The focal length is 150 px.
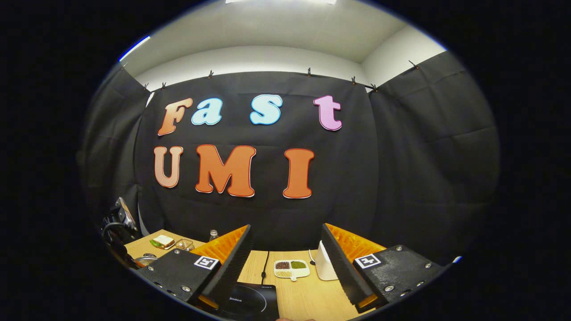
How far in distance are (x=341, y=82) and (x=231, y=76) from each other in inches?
29.28

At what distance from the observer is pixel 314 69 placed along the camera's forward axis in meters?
0.962

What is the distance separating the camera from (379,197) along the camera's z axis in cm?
66.8

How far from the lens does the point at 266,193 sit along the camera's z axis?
0.638 m

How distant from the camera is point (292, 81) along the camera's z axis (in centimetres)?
74.1

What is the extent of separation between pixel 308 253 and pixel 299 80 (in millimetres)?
1124

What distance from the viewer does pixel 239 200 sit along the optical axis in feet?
2.047

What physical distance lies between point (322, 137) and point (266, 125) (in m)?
0.285

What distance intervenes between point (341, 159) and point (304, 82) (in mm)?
575

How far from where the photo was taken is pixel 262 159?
2.117 feet

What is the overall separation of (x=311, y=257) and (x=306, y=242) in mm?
125

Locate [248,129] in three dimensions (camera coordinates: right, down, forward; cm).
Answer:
(-18.2, -19.1, 65.4)

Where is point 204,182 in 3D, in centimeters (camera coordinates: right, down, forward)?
(-39.8, 10.0, 60.3)

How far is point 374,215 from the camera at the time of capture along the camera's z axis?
2.197 ft

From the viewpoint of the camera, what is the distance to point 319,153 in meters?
0.680

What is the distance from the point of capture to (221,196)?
0.615 m

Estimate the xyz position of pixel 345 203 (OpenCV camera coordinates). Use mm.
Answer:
(311, 238, 672)

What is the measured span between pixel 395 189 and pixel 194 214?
1.073 meters
